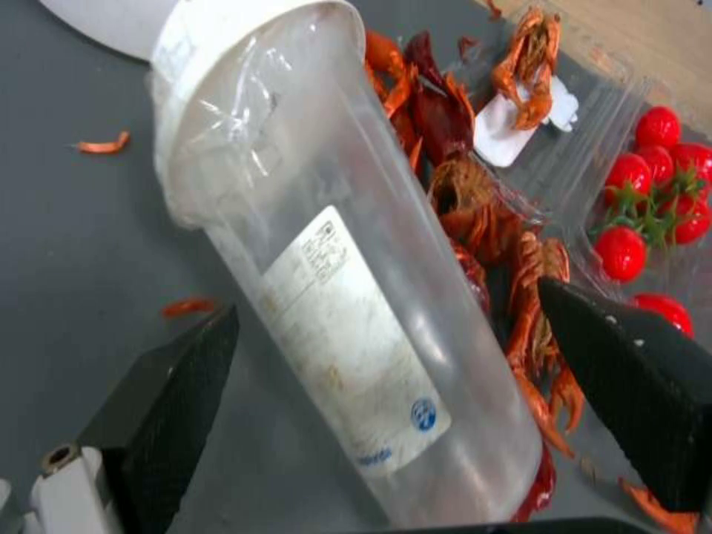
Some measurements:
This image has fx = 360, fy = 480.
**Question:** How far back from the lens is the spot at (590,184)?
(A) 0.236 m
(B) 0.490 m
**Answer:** A

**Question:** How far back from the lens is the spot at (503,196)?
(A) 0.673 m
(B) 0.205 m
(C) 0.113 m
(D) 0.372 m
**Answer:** B

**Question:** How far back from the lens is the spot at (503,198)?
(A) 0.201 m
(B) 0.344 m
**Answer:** A

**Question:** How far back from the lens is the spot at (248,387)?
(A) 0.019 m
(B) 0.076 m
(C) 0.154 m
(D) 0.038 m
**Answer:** C

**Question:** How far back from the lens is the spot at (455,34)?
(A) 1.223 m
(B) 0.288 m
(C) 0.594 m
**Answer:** B

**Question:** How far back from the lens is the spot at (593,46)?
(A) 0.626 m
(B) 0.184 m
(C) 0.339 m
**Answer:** C

